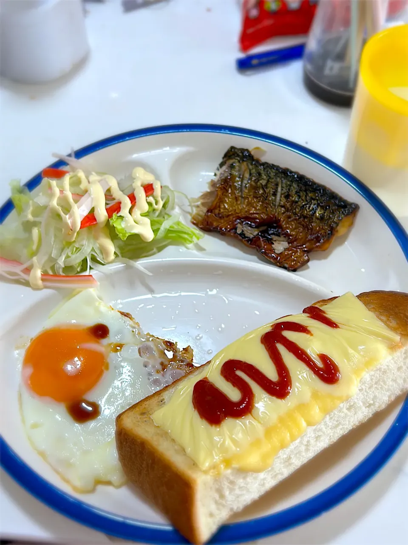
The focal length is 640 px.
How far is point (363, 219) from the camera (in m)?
0.391
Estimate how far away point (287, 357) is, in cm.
30.8
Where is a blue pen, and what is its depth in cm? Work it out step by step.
Location: (270, 57)
Edges: (236, 65), (304, 49)
Apparent span = √((304 - 236)² + (65 - 49)²) = 70 px
True span ≈ 5.3 cm
Depth = focal length · true span / apparent span = 640 · 5.3 / 70 = 48.5 cm
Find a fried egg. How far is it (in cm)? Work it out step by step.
Location: (86, 386)
Edges: (67, 481), (105, 304)
Apparent span = √((105 - 67)² + (481 - 304)²) = 181 px
True span ≈ 9.7 cm
Depth = focal length · true span / apparent span = 640 · 9.7 / 181 = 34.3 cm
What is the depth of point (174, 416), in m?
0.303
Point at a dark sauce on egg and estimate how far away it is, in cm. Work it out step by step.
Location: (83, 410)
Edges: (69, 415), (99, 405)
Apparent span = √((99 - 69)² + (415 - 405)²) = 32 px
True span ≈ 1.6 cm
Depth = focal length · true span / apparent span = 640 · 1.6 / 32 = 32.0 cm
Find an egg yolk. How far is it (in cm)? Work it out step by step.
Location: (63, 363)
Edges: (24, 378), (103, 348)
Apparent span = √((103 - 24)² + (378 - 348)²) = 85 px
True span ≈ 4.6 cm
Depth = focal length · true span / apparent span = 640 · 4.6 / 85 = 34.6 cm
